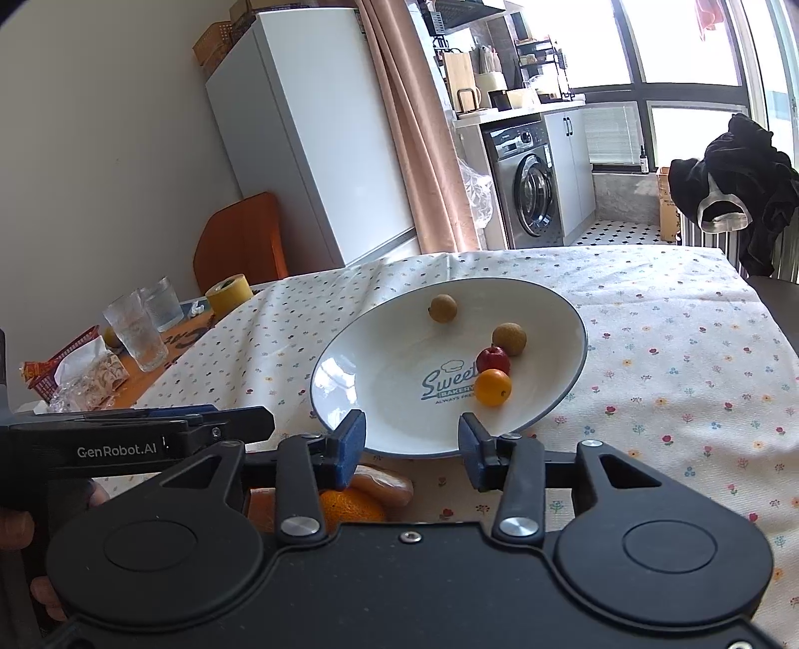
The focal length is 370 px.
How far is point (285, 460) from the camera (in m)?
0.080
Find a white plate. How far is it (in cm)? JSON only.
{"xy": [398, 366], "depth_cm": 31.9}
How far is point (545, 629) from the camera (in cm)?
3.4
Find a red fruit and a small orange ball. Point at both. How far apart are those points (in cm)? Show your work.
Red fruit: pixel (492, 357), depth ≈ 26.8 cm
Small orange ball: pixel (492, 386), depth ≈ 23.9 cm
Gap in the image plane ≈ 1.8 cm
Depth gap = 26.8 - 23.9 = 2.9 cm
Straight-line distance = √(gap in the image plane² + depth gap²) = √(1.8² + 2.9²) = 3.4 cm
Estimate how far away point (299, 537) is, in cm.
5.3
